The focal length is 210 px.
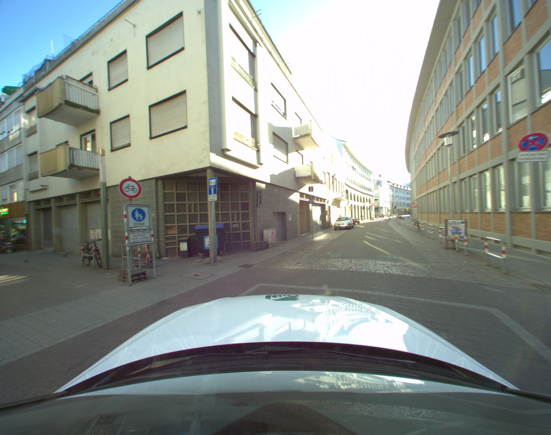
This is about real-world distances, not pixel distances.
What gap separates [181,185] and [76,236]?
9902 mm

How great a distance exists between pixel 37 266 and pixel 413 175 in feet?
142

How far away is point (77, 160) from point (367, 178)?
66.4 meters

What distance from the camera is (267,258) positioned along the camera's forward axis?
331 inches

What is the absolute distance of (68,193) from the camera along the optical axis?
1277 cm

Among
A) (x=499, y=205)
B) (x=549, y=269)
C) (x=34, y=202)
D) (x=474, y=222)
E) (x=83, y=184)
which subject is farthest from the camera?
(x=34, y=202)

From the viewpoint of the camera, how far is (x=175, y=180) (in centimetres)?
960

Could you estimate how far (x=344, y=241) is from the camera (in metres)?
11.7

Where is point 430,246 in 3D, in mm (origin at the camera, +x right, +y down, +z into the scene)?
(6812, 1344, 9273)

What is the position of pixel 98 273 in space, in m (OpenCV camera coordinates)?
(-6.26, 1.94, 7.14)

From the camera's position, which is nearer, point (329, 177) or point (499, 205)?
point (499, 205)

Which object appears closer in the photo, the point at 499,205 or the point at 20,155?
the point at 499,205

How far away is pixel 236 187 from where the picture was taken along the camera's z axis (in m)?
10.6

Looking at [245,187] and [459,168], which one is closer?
[245,187]

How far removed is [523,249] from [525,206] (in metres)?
1.52

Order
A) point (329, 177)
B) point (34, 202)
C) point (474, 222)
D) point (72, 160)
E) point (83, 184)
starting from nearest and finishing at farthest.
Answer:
point (72, 160) < point (474, 222) < point (83, 184) < point (34, 202) < point (329, 177)

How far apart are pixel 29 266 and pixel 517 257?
62.2ft

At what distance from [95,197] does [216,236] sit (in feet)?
27.7

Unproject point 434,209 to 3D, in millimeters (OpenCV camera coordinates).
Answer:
(14608, -588, 19391)

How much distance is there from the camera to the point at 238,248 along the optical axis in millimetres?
10598

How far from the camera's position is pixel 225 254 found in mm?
9416

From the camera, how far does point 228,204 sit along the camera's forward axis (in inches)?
412

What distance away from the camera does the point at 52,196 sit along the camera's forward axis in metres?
13.8
